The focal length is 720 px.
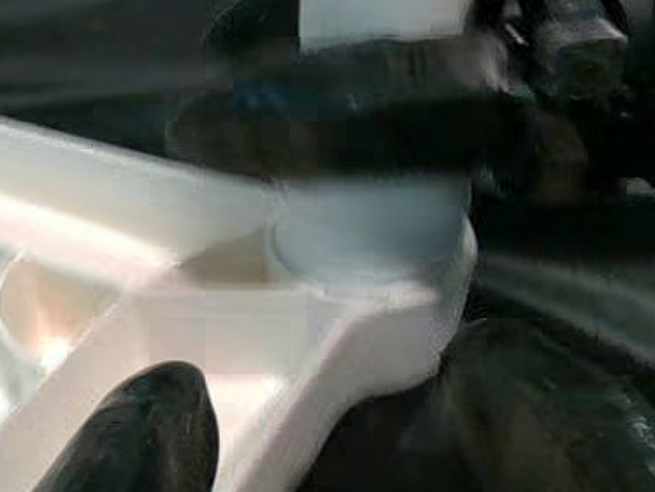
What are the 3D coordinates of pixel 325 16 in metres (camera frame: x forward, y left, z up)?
(0.136, 0.001, 0.043)

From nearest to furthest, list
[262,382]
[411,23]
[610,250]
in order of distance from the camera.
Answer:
[411,23] < [262,382] < [610,250]

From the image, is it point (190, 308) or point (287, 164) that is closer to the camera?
point (287, 164)

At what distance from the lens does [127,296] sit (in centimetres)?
16.0

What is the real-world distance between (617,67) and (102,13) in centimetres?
32.3

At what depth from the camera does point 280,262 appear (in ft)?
0.556

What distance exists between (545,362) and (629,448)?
0.058ft

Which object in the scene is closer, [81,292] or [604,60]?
[604,60]

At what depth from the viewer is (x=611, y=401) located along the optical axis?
0.073 m

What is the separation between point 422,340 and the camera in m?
0.177

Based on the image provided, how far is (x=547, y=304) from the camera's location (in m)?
0.212

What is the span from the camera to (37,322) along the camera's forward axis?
178mm

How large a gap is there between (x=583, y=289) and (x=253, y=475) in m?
0.120

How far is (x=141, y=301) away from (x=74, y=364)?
2.1cm

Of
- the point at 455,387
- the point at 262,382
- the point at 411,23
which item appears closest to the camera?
the point at 455,387

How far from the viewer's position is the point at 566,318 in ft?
0.681

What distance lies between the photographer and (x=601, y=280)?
0.220m

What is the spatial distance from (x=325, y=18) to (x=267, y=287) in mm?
61

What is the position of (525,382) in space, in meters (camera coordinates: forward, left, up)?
(0.081, -0.022, -0.015)

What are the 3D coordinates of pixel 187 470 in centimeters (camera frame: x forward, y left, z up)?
(7.9, 1.6, -2.6)

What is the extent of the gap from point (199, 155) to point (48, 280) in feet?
0.257

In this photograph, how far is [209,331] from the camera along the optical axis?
0.538ft
